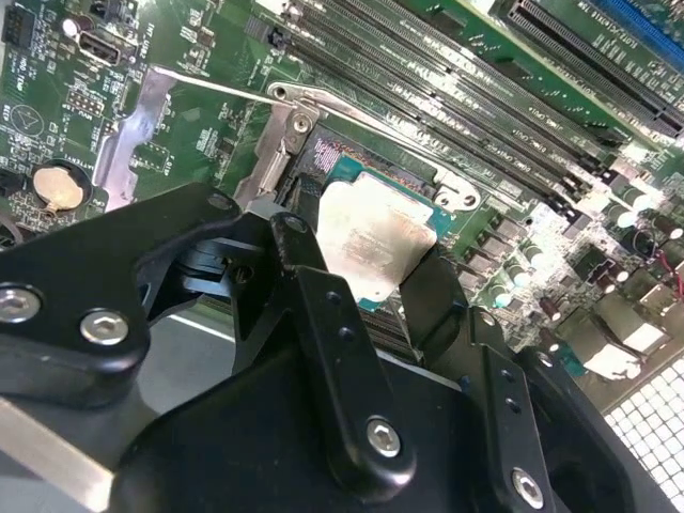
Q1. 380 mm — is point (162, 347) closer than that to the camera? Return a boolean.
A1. true

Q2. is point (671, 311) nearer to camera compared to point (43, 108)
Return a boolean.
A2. false

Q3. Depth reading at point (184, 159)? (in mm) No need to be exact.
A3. 179

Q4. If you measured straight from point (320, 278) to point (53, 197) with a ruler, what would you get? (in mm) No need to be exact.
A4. 152

